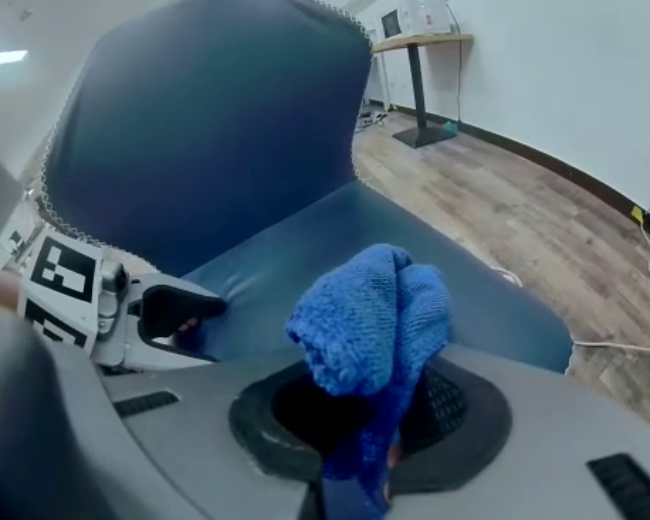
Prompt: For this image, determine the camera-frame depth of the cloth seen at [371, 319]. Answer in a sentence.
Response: The depth of the cloth seen at [371, 319] is 7.7 centimeters.

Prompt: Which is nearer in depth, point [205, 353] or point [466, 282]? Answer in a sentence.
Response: Weighing point [205, 353] against point [466, 282] for camera distance, the nearer is point [466, 282].

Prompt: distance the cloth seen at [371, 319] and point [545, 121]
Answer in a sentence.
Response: The actual distance between the cloth seen at [371, 319] and point [545, 121] is close to 141.4 centimeters.

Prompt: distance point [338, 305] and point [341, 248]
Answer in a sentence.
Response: The estimated distance from point [341, 248] to point [338, 305] is 19.3 centimeters.

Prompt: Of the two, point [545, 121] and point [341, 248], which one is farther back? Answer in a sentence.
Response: Between point [545, 121] and point [341, 248], the one lying at greater depth is point [545, 121].

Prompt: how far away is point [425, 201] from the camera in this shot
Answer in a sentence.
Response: Point [425, 201] lies at roughly 91.1 centimeters from the camera.

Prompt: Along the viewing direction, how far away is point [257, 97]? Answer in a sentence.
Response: The estimated depth of point [257, 97] from the camera is 22.0 centimeters.

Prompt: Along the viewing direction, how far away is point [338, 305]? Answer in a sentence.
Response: In camera coordinates, point [338, 305] has a depth of 7.9 centimeters.

